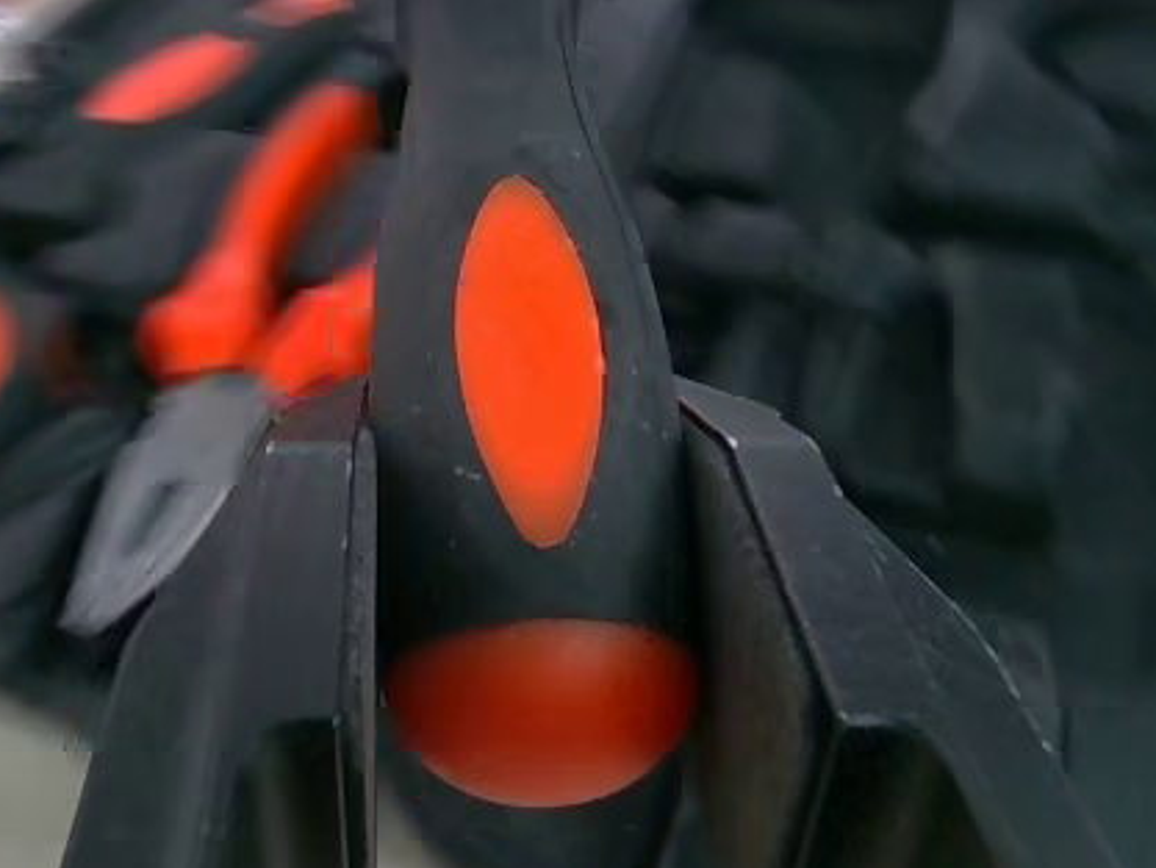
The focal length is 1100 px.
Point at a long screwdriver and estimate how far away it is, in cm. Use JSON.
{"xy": [525, 395], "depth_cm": 7.7}
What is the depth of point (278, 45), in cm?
25.0
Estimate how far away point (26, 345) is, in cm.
18.9
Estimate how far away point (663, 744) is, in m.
0.075
